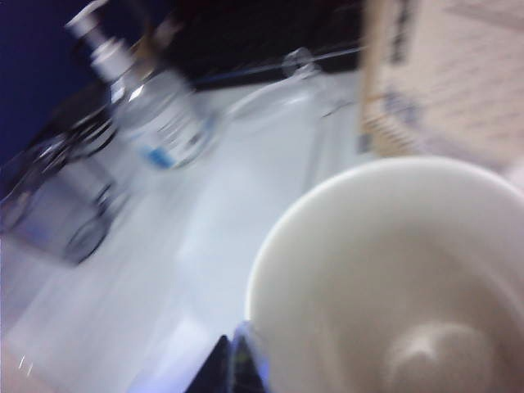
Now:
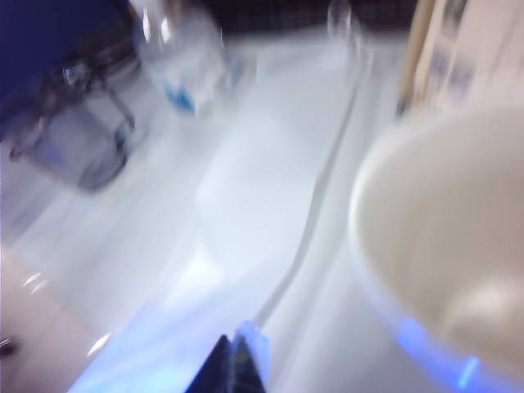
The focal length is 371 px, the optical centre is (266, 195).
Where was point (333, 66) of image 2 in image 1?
[301, 108]
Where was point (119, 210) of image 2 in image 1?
[106, 278]
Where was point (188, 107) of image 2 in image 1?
[166, 165]
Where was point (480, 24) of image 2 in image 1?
[426, 54]
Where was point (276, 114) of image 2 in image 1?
[252, 160]
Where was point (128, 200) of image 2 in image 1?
[114, 266]
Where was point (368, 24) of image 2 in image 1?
[327, 65]
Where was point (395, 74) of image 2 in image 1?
[360, 108]
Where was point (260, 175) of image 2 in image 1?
[243, 223]
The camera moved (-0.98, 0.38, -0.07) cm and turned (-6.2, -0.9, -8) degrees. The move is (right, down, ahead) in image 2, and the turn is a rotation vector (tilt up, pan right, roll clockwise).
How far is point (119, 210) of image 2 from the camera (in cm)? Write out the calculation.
In image 1: (106, 278)
Lens distortion: small
With the camera's turn undone = (106, 278) rotated by (6.2, 0.9, 8) degrees = (108, 214)
Shift in x = 108 − 119 = -11 px
Pixels from centre = 108 − 266 = -158 px
Depth = (focal length × move right − pixels from centre × move ahead) / shift = (371 × (-0.98) − (-158) × (-0.07)) / (-11) = (-363.58 − 11.06) / (-11) = -374.64 / (-11) = 34.1 cm
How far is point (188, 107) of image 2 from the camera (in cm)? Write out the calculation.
In image 1: (166, 165)
Lens distortion: small
With the camera's turn undone = (166, 165) rotated by (6.2, 0.9, 8) degrees = (179, 111)
Shift in x = 179 − 188 = -9 px, too small to triangulate
Depth by eye ≈ 39.1 cm
